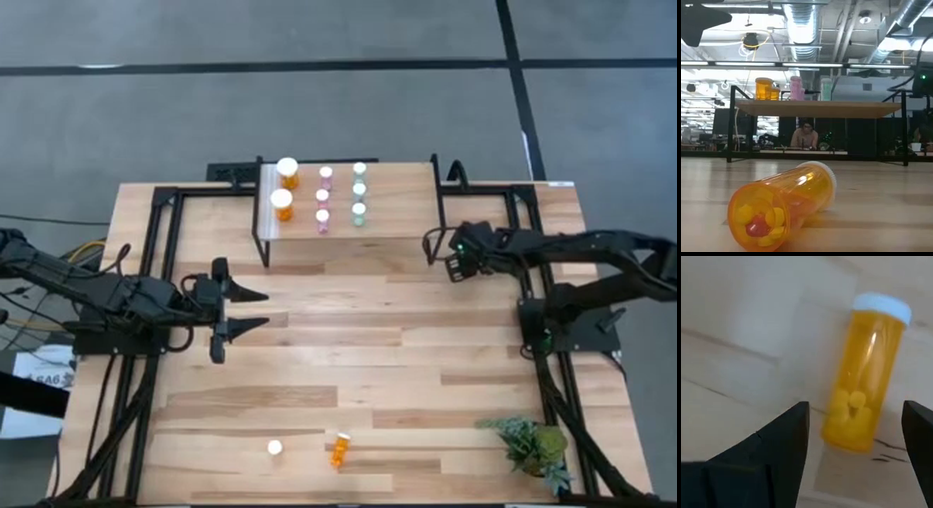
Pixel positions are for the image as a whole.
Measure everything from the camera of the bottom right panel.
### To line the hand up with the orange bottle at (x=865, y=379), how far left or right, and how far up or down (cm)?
Right: 0.3 centimeters and up: 1.3 centimeters.

